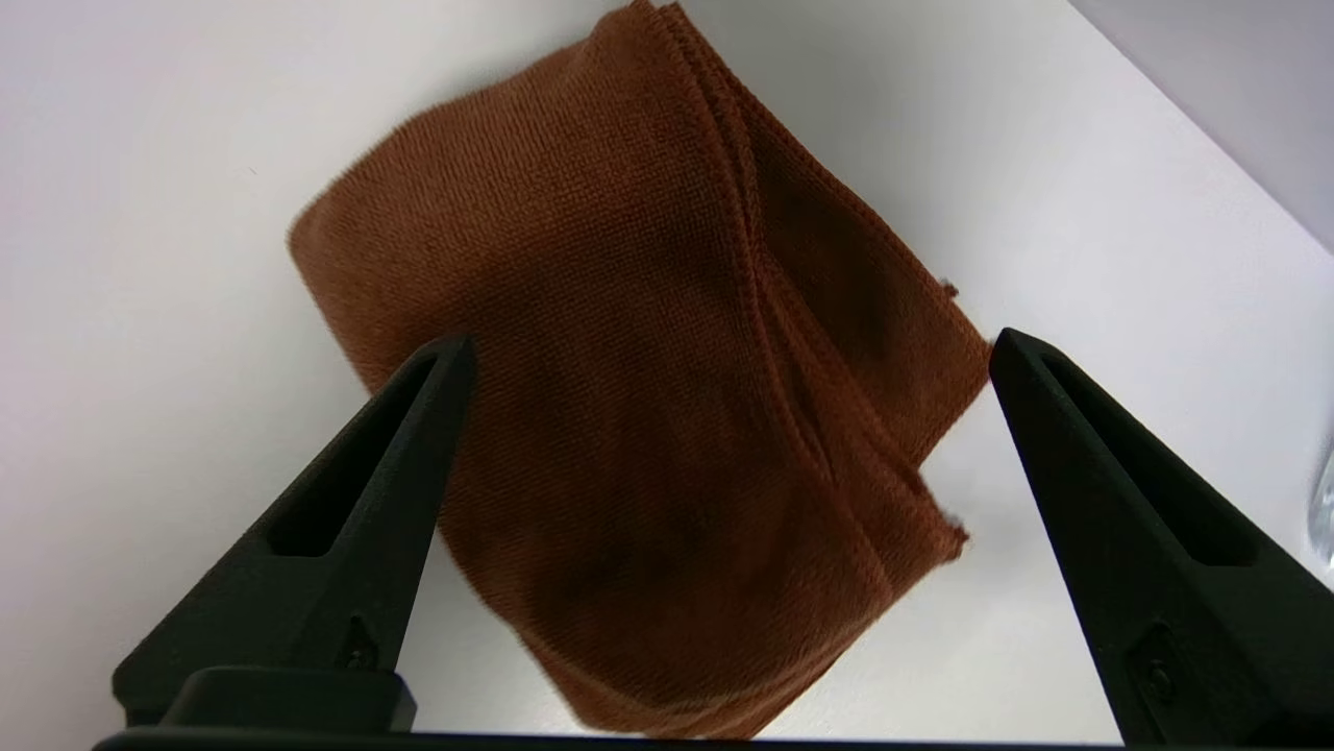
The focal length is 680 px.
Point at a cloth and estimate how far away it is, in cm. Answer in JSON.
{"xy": [645, 416], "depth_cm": 15.3}
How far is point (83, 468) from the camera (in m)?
0.175
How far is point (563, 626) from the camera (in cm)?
15.5
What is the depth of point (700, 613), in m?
0.152
